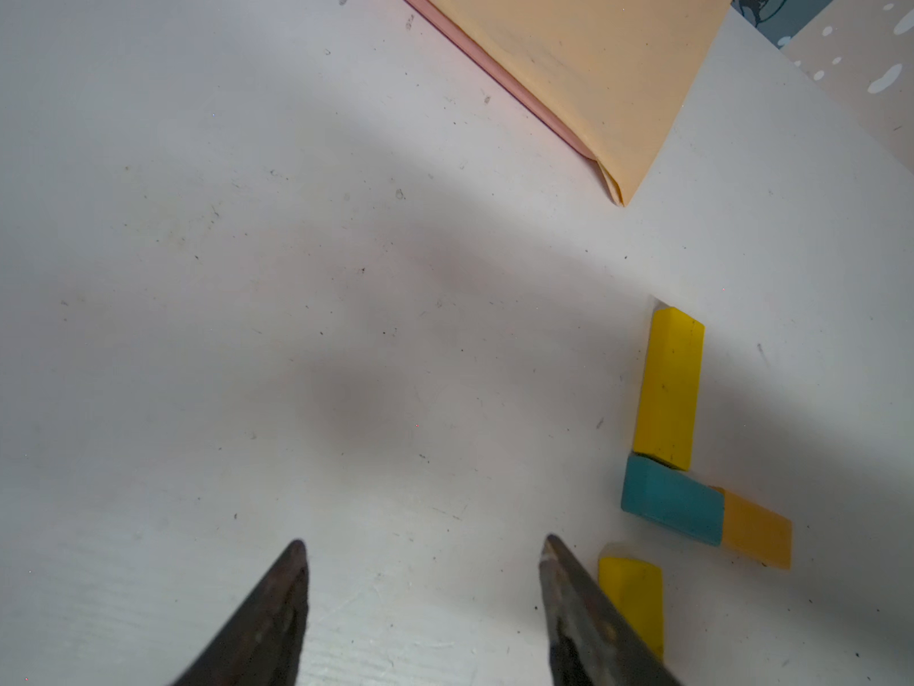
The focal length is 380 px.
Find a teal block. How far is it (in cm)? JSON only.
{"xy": [665, 496], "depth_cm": 21.3}
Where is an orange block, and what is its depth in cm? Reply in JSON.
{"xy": [756, 530], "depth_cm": 23.3}
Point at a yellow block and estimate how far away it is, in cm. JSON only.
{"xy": [672, 367], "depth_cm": 23.6}
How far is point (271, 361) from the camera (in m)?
0.172
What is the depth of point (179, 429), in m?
0.156
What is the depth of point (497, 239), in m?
0.226
